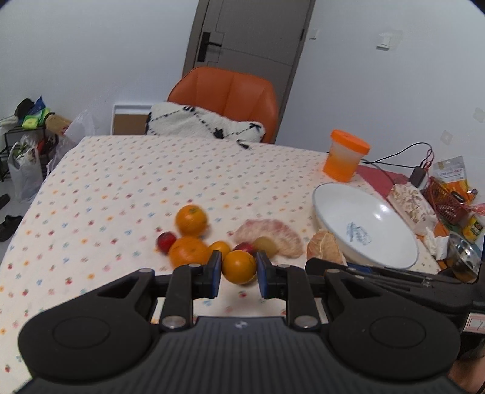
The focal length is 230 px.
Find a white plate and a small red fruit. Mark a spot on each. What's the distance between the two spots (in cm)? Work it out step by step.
White plate: pixel (371, 234), depth ≈ 34.1 cm
Small red fruit: pixel (165, 240), depth ≈ 22.2 cm
Gap across the image ≈ 30.3 cm
Depth gap = 34.1 − 22.2 = 11.9 cm
Straight-line distance = √(gap across the image² + depth gap²) = √(30.3² + 11.9²) = 32.6 cm
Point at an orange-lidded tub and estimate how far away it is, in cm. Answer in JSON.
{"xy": [347, 149], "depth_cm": 45.8}
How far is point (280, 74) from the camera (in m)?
1.597
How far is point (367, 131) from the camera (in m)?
1.043
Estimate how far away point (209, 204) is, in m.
0.320
